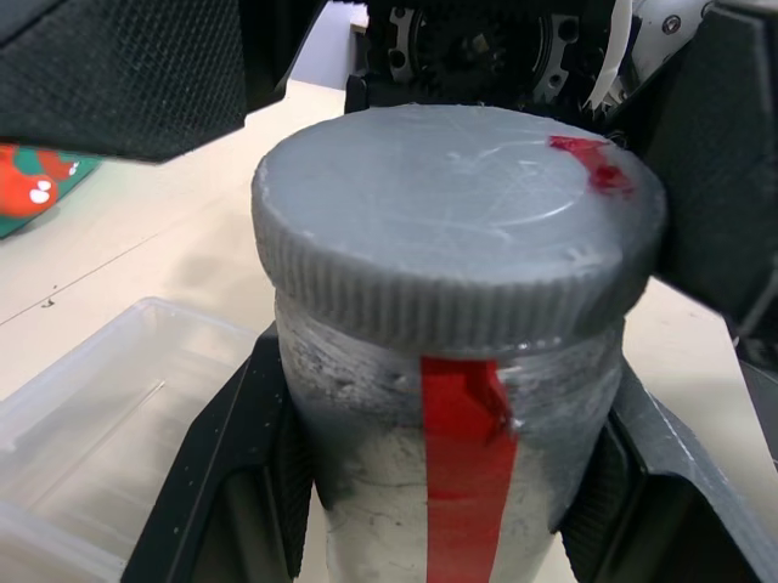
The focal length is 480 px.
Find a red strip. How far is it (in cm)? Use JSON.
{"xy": [471, 448], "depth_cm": 5.6}
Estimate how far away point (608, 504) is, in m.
0.063
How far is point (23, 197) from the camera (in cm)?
30.3
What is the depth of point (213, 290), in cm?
29.4
